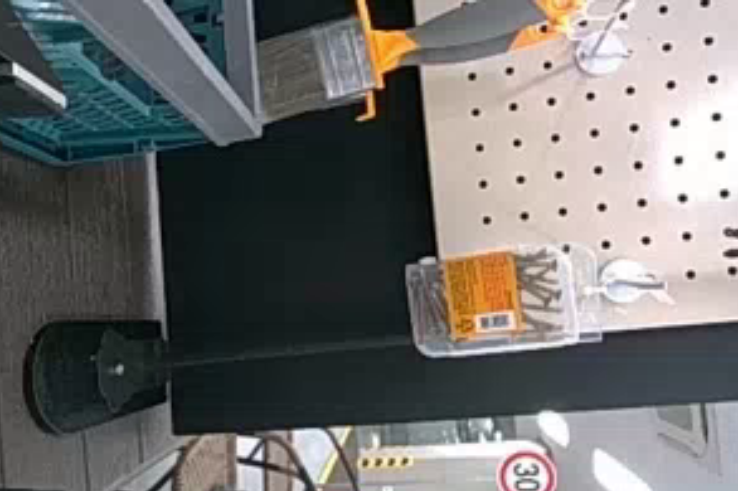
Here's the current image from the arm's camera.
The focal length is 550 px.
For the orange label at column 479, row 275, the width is 1.6 inches.
